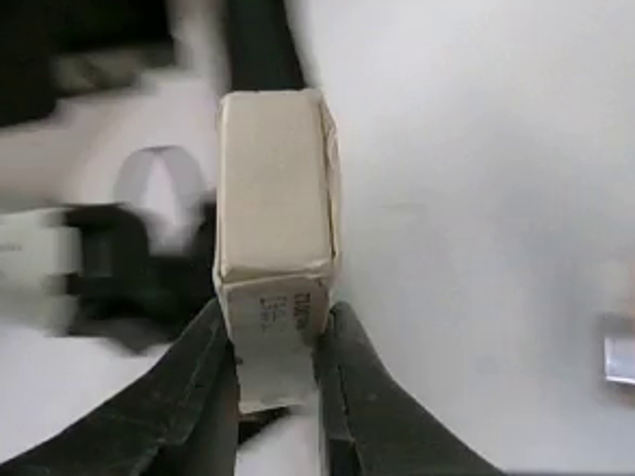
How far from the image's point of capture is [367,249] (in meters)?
0.542

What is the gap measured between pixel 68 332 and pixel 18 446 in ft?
1.212

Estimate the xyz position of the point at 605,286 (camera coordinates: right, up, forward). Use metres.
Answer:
(0.133, -0.022, 0.395)

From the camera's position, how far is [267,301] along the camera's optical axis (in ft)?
0.368

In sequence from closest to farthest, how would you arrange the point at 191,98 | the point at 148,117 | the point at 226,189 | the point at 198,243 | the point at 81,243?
the point at 226,189, the point at 81,243, the point at 198,243, the point at 191,98, the point at 148,117

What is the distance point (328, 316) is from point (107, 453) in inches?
1.69

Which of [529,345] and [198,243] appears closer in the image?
[529,345]

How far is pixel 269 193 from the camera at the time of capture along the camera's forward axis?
4.33 inches

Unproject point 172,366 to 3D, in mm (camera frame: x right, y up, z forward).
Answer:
(-19, -16, 109)

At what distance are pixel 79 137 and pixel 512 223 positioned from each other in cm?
54.0

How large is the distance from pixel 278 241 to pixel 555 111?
1.237 ft

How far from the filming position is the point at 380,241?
535mm

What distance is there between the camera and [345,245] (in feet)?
1.831

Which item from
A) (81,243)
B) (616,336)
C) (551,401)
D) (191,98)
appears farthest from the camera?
(191,98)

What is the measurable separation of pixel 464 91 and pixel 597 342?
175 millimetres

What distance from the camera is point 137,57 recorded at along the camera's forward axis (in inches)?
10.10

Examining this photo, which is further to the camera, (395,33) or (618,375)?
(395,33)

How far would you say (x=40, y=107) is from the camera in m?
0.241

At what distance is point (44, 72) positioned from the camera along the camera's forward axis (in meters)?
0.238

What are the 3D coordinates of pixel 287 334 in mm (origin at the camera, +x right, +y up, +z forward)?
(-4, -14, 123)

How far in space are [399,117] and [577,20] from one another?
0.429ft

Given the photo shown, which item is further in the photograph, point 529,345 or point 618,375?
point 529,345

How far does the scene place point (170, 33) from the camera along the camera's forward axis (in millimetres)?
259
